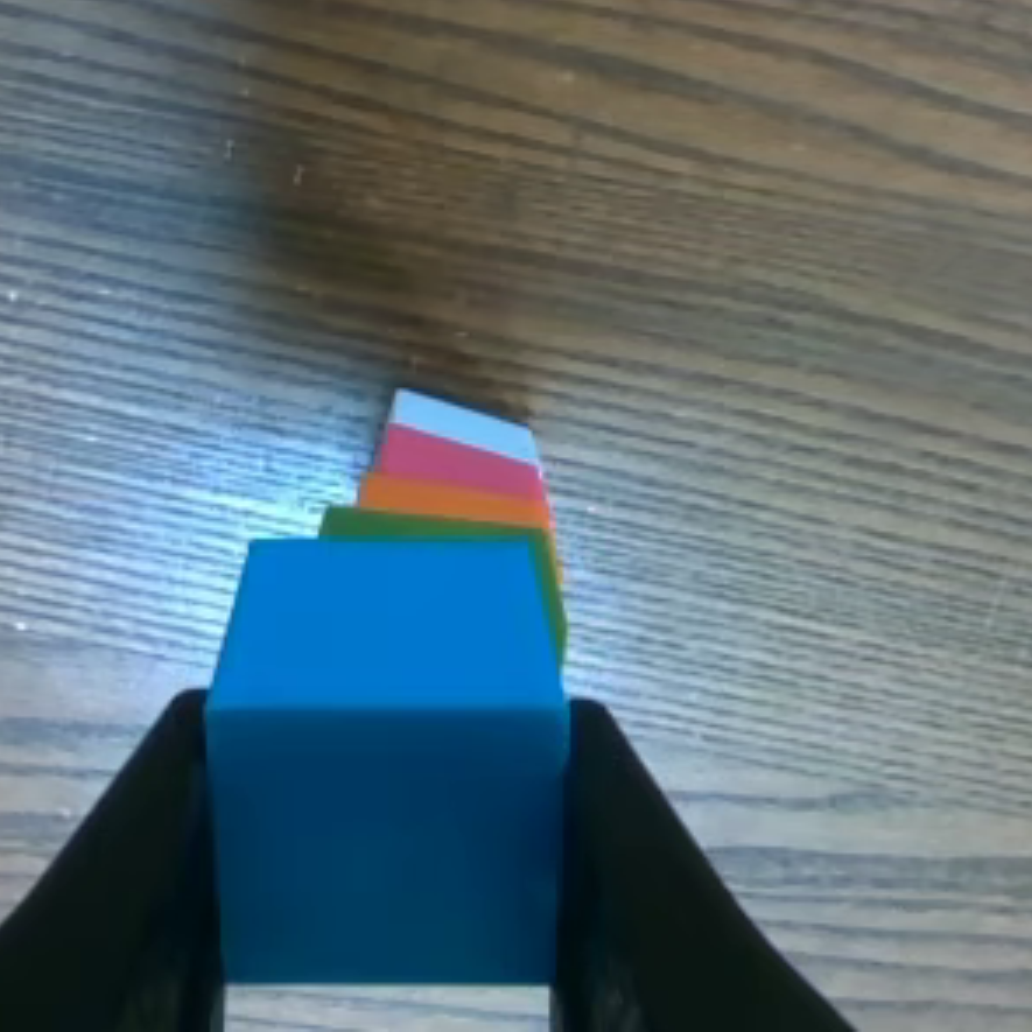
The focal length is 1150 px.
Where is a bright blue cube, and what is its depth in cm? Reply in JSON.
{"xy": [383, 718], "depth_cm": 8.6}
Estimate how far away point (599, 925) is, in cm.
7.5
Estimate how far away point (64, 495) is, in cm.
21.8
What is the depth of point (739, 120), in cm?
19.7
